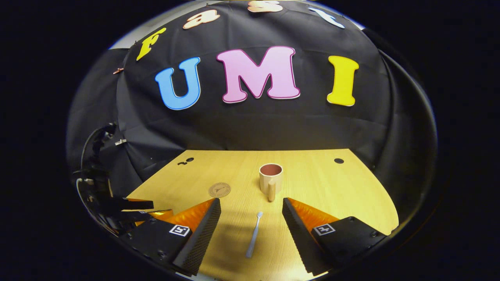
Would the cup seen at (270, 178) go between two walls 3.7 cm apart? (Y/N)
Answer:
N
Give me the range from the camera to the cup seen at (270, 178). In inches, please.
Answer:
14.0 in or so.
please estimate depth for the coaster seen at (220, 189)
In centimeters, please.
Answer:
Maybe 44.2 cm.
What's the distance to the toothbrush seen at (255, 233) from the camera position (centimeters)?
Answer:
I'd estimate 24.7 cm.
